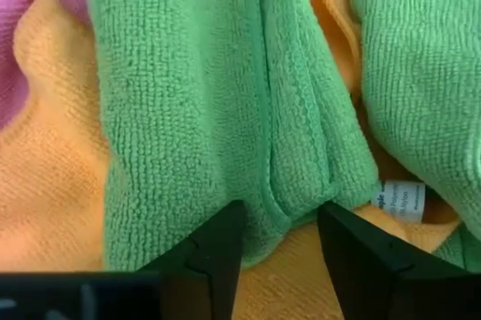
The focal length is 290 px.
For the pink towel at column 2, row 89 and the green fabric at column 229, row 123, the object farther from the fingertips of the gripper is the pink towel.
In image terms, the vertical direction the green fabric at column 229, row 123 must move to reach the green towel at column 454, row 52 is up.
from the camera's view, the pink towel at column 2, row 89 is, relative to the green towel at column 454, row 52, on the left.
